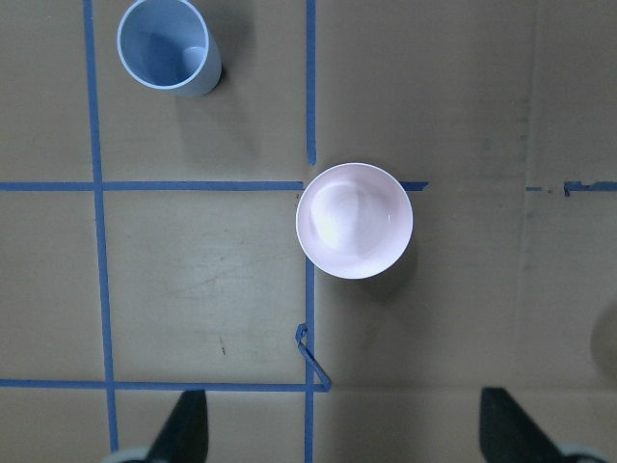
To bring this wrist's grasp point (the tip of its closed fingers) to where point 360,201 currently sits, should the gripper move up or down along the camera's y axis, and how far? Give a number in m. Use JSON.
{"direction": "up", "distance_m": 0.091}

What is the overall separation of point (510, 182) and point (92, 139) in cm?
46.4

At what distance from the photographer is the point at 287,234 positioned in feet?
1.651

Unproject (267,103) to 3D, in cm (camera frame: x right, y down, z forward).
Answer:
(-4.9, -13.8, 48.4)

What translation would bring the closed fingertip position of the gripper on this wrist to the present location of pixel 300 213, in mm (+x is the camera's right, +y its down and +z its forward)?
(-25, -76, 299)

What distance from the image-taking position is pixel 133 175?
0.498 meters

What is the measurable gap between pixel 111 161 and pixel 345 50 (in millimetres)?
284

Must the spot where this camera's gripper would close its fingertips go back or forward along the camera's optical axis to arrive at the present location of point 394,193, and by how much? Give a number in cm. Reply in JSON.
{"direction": "forward", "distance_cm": 29.8}

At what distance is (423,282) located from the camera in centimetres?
50.7

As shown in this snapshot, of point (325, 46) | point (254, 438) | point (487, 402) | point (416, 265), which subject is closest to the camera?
point (487, 402)

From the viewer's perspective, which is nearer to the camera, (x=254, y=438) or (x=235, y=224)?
(x=235, y=224)

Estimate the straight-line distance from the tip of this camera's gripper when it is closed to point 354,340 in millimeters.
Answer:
367

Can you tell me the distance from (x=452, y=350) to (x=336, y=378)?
13.9cm

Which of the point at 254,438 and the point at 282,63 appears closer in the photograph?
the point at 282,63

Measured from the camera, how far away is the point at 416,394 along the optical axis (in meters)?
0.526

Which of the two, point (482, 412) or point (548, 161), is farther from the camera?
point (548, 161)

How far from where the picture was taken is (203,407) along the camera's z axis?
140mm

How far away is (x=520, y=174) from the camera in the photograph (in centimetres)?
48.8

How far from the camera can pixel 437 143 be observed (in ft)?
1.591

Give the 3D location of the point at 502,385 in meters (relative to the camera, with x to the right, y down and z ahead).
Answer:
(0.223, 0.181, 0.523)

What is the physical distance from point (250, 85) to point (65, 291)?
320 mm

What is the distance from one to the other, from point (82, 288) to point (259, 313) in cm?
20.8

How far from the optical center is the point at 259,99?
48.3 centimetres

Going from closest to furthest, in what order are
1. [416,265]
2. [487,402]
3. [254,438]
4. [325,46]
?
[487,402], [325,46], [416,265], [254,438]

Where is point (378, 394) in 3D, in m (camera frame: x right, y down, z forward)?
(0.078, 0.194, 0.528)

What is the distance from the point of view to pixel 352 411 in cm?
53.1

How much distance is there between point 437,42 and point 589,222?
10.20 inches
